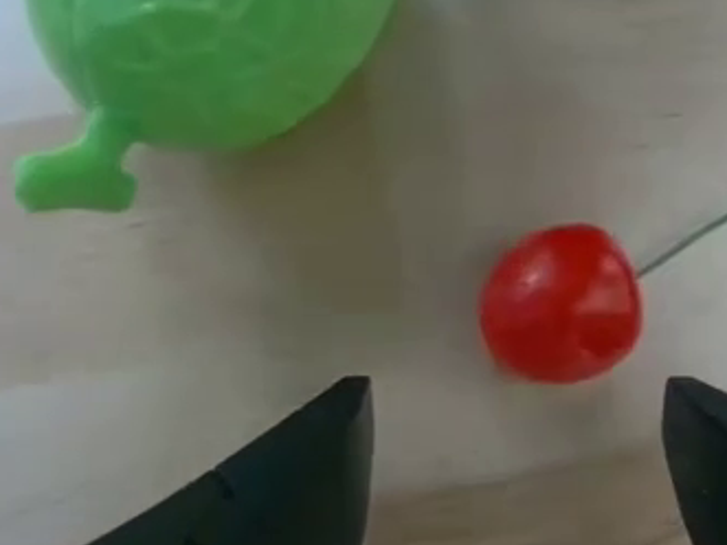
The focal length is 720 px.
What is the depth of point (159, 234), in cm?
12.1
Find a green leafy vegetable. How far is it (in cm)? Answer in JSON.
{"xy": [214, 3], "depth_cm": 8.7}
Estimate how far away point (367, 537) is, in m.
0.118
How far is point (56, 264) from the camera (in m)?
0.119
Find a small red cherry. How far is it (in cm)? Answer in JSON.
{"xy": [561, 304], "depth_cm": 10.7}
